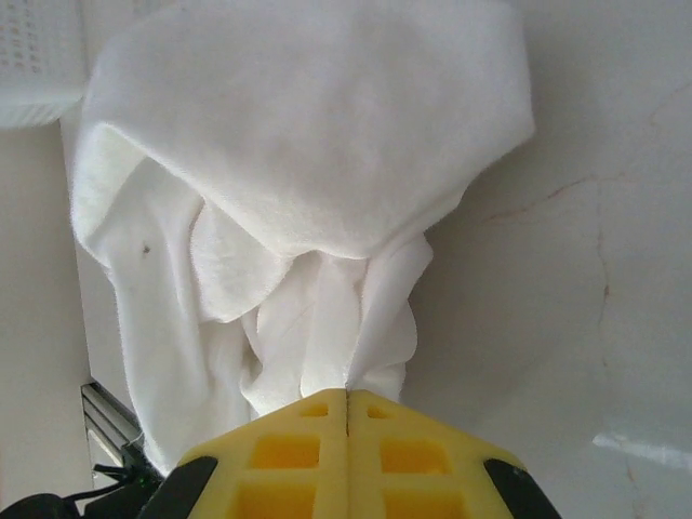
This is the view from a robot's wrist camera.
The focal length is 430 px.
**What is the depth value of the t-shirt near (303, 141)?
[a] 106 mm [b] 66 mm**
a

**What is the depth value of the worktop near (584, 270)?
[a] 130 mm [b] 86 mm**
a

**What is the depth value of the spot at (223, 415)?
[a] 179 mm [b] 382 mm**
a

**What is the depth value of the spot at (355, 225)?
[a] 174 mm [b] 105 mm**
b

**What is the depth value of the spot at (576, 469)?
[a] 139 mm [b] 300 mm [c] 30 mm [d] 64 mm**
a

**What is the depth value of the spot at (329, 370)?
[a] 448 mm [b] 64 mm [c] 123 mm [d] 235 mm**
c

